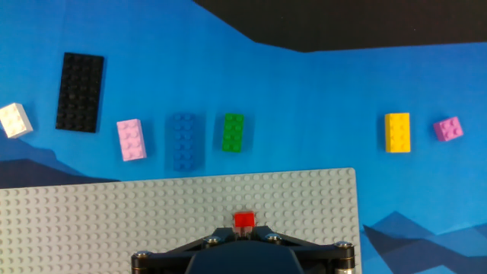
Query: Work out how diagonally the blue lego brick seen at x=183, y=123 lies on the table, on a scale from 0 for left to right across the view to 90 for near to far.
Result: 90°.
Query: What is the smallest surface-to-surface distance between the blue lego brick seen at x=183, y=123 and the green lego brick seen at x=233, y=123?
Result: 2.5 cm.
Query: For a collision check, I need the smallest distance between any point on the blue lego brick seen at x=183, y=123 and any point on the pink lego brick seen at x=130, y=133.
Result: 2.1 cm.
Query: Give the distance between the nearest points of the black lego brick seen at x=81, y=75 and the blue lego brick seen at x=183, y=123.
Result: 6.1 cm.
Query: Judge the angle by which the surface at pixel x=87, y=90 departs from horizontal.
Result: 1°.
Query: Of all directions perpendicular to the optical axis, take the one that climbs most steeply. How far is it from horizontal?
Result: 2°.
